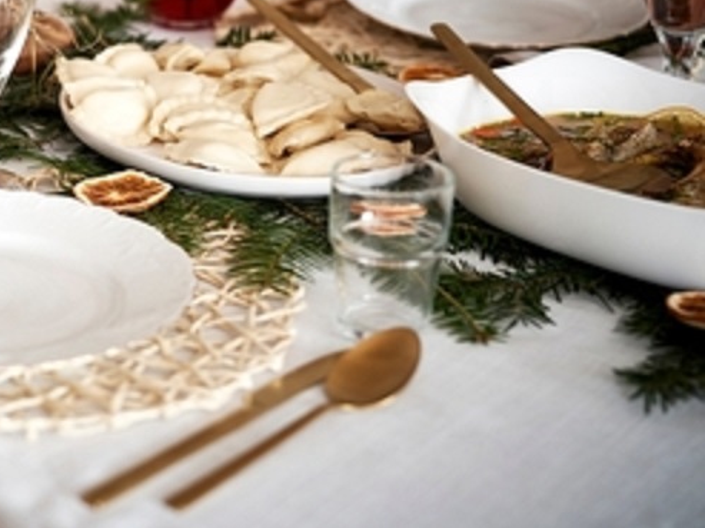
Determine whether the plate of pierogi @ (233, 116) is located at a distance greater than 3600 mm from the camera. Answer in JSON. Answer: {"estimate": false}
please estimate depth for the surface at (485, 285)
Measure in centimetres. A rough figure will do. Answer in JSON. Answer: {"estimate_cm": 171}
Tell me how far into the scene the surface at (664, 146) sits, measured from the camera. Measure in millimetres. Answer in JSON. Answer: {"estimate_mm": 1805}
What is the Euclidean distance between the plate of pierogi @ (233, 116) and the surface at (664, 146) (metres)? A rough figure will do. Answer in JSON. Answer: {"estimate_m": 0.30}
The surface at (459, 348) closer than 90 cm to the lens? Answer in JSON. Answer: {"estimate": false}
